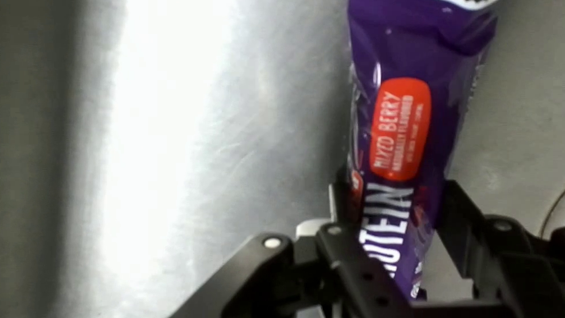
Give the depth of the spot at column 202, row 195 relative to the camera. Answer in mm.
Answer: Roughly 170mm.
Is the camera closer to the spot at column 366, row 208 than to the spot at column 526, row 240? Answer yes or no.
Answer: no
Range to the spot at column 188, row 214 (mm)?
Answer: 173mm, roughly.
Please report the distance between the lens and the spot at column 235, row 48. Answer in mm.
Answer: Around 141mm.
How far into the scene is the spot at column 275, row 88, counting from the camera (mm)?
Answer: Somewhere near 148mm.
